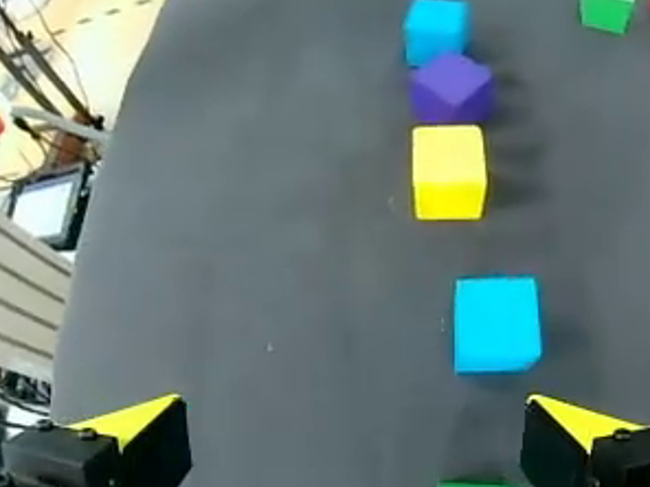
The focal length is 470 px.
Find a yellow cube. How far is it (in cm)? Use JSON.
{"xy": [449, 178], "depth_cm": 18.7}
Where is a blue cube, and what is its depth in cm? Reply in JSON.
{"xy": [497, 310], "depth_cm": 16.1}
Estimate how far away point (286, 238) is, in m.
0.219
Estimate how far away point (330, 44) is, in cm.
27.5
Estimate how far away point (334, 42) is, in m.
0.276
